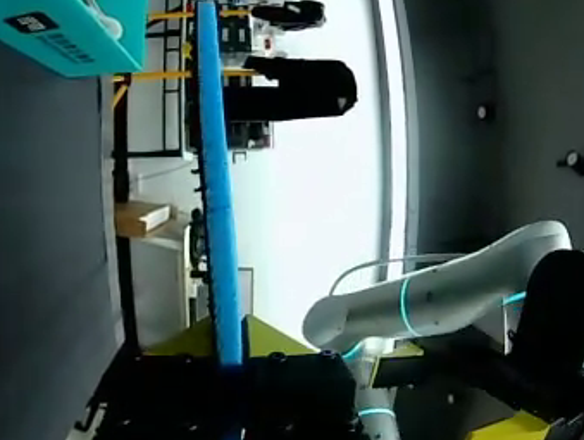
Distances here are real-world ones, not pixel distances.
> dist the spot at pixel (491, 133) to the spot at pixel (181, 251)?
2.77 metres
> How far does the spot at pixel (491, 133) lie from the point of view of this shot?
2.82 metres
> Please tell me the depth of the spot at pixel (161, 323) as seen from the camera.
3.34 metres
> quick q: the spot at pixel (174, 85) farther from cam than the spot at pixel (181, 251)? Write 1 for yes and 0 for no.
1
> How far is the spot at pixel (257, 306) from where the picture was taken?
3.31 metres
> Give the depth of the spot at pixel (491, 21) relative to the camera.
2.50 metres
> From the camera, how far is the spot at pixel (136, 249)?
3.17 metres
